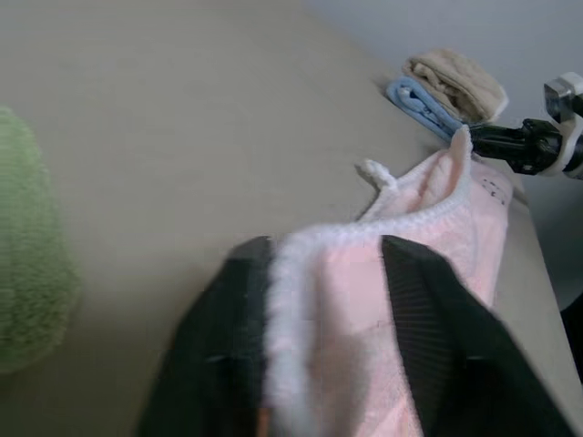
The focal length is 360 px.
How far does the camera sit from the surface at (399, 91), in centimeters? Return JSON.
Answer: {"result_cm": 55.1}
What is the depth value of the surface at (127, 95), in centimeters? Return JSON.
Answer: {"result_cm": 20.0}
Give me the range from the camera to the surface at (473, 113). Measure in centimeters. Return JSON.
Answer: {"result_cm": 53.2}
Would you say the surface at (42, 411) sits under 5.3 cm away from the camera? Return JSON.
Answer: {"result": false}
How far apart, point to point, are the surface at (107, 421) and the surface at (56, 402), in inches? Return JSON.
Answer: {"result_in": 0.5}
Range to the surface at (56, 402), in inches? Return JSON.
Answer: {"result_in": 3.5}
